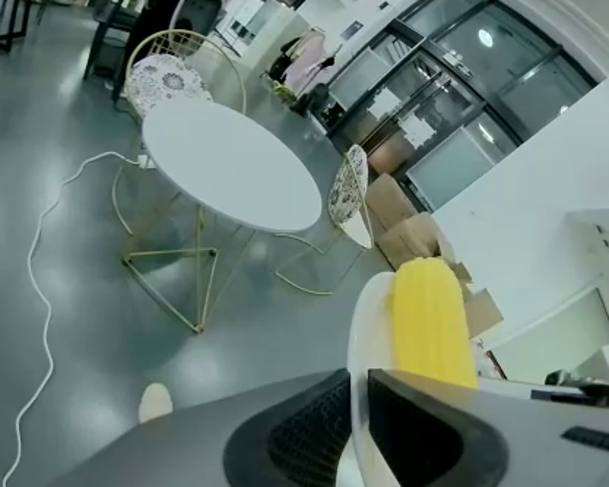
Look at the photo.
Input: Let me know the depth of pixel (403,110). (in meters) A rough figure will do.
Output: 3.42 m.
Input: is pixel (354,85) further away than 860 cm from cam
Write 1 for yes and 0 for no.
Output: 0
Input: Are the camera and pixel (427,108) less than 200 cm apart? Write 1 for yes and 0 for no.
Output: 0
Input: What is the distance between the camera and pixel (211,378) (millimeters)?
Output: 755 mm.
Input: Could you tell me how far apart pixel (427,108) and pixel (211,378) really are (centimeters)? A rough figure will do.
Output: 449 cm.
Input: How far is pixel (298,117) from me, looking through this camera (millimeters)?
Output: 3925 mm.
